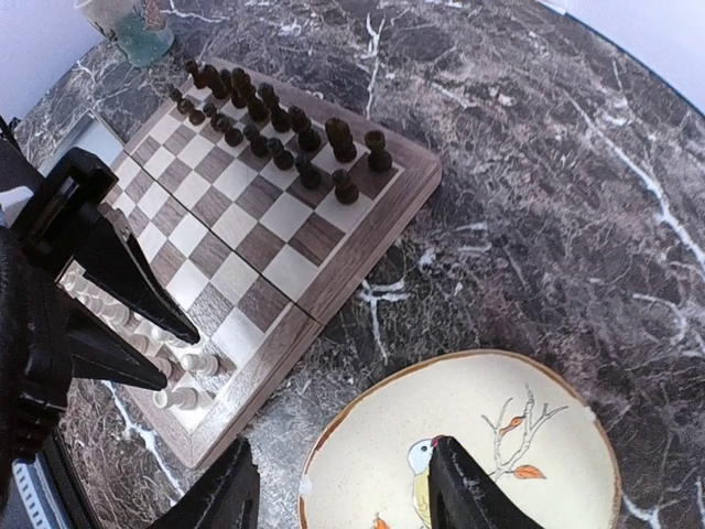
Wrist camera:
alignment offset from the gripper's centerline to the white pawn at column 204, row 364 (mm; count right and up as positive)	-97, -80
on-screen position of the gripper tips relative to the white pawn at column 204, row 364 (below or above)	below
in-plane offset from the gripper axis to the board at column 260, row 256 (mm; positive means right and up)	-59, -20
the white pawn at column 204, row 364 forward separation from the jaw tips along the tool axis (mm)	129
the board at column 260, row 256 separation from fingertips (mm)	188
